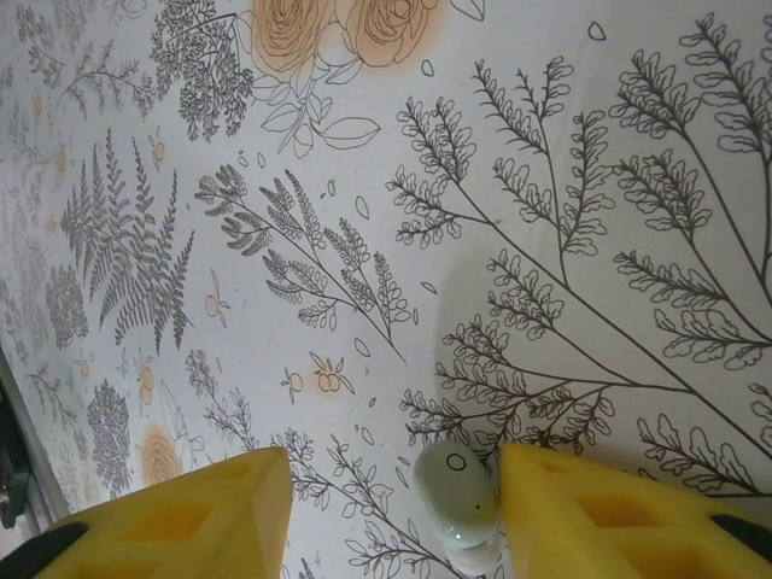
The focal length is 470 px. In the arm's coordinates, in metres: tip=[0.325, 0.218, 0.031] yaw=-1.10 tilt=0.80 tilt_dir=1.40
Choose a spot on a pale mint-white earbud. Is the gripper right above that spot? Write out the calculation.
Pale mint-white earbud: at (451, 479)
Spot straight below the gripper: (432, 451)
Gap right in the picture ≈ 0.006 m
Gap up in the picture ≈ -0.004 m
Picture right, in the arm's axes = (cos(yaw), sin(yaw)) = (cos(-1.10), sin(-1.10)) = (0.454, -0.891)
Picture up, in the arm's axes = (-sin(yaw), cos(yaw)) = (0.891, 0.454)
Move = gap right × picture right + gap up × picture up = 0.006 × (0.454, -0.891) + (-0.004) × (0.891, 0.454) = (-0.001, -0.007) m
New position = tip + move = (0.325, 0.218) + (-0.001, -0.007) = (0.324, 0.211) m
Distance to move = √((-0.001)² + (-0.007)²) = 0.007 m
Lined up (within 0.02 m)? 0.007 < 0.02, so yes
